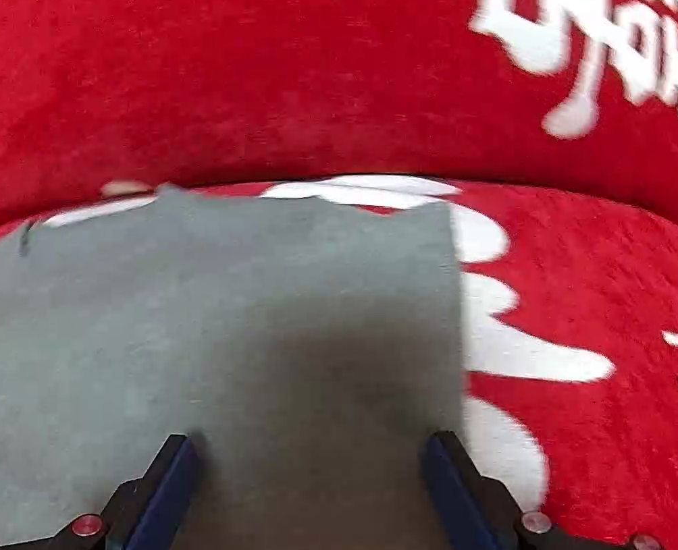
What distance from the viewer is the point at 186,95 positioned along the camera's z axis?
0.706ft

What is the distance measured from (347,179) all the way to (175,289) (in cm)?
13.1

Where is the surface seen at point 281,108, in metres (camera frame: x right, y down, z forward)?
(-0.031, -0.096, 0.223)

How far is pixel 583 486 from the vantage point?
11.0cm

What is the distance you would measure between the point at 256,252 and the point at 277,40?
115 mm

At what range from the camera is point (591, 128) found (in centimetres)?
20.8

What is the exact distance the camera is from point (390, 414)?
12.0 cm

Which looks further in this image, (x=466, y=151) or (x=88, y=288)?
(x=466, y=151)

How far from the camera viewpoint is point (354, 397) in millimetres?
126

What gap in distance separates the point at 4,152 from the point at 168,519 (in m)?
0.302

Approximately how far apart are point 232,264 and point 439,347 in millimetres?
103

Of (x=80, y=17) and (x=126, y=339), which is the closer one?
(x=126, y=339)

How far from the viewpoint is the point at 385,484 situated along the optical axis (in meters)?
0.104

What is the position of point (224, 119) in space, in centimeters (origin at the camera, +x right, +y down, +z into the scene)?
(-6.5, -9.4, 22.7)

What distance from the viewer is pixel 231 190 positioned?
253mm

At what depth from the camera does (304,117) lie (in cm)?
22.7

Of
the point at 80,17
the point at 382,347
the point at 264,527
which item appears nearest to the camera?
the point at 264,527

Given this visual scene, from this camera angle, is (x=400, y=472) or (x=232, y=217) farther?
(x=232, y=217)

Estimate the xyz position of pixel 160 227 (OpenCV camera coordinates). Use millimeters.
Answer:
(-104, -31, 228)

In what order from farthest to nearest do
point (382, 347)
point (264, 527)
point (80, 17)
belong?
point (80, 17), point (382, 347), point (264, 527)

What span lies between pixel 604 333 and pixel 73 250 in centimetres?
30.3

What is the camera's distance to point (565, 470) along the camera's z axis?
11.5cm

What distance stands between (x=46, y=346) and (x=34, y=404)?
0.032m
